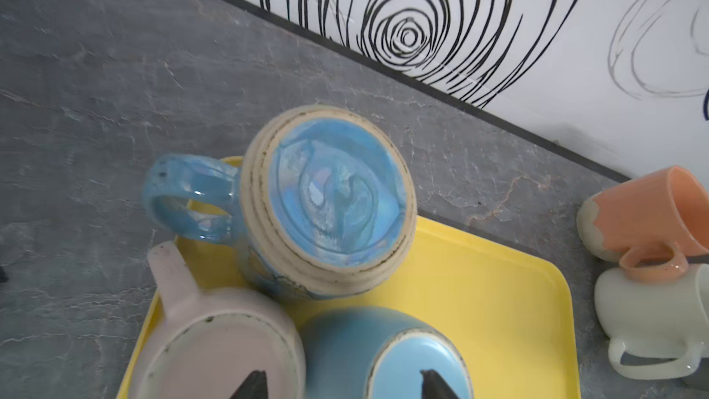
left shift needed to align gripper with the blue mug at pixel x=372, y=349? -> No
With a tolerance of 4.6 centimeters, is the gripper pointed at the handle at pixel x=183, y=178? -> No
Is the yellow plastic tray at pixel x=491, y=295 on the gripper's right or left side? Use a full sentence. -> In this image, the yellow plastic tray at pixel x=491, y=295 sits on the gripper's right.
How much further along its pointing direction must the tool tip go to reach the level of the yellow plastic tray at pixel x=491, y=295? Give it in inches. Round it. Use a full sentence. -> Along where the gripper points, the separation between its tips and the yellow plastic tray at pixel x=491, y=295 is 6 inches.
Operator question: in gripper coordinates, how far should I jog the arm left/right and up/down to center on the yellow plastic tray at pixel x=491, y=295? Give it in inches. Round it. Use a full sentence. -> Aligning the claw with the yellow plastic tray at pixel x=491, y=295 in the tool frame takes 6 inches to the right and 4 inches down.
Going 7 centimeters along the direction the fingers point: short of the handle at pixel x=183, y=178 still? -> No
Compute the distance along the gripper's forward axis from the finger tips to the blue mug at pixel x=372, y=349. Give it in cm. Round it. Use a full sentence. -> Counting only the direction the gripper points, the blue mug at pixel x=372, y=349 is ahead of the jaw tips by 3 centimeters.
